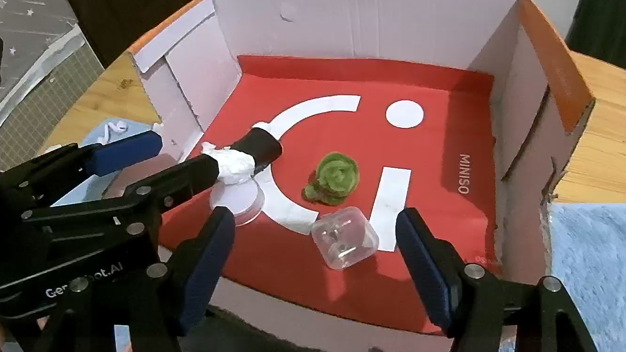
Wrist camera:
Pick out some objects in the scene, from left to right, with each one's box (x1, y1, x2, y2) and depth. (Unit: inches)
black cylinder: [231, 127, 283, 174], 8.6 in
green plush toy: [302, 152, 359, 206], 7.0 in
clear plastic cube: [310, 207, 379, 270], 6.4 in

